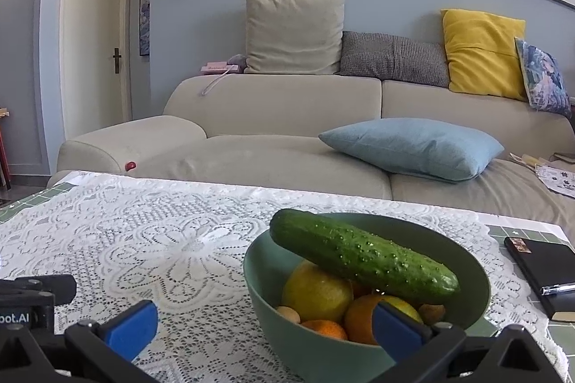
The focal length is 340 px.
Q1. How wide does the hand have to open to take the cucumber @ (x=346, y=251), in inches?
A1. 1.4 in

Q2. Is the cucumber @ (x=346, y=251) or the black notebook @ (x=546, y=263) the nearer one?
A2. the cucumber

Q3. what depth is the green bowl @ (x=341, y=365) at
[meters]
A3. 0.177 m

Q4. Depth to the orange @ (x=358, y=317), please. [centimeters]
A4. 23.8 cm

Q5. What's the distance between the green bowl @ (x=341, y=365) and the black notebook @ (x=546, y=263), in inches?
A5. 15.9 in

